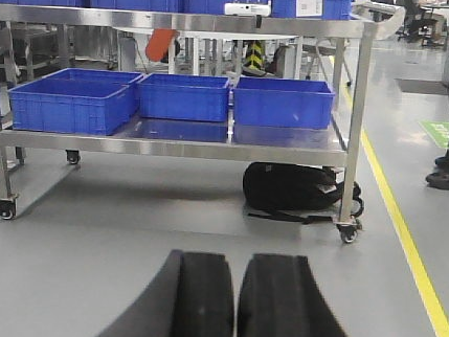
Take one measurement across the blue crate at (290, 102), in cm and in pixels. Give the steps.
True size ≈ 42.2 cm
Opposite edges: (235, 100), (331, 105)
Size in the image = √((331 - 235)² + (105 - 100)²) = 96 px
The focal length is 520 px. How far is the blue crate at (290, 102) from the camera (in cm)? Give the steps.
Distance from the camera = focal length × true size / size in the image = 520 × 42.2 / 96 = 228.6 cm
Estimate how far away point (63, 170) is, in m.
2.724
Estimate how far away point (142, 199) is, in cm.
241.4
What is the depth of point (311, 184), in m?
2.312
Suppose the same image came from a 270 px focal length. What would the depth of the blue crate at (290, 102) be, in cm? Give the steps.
Distance from the camera = focal length × true size / size in the image = 270 × 42.2 / 96 = 118.7 cm
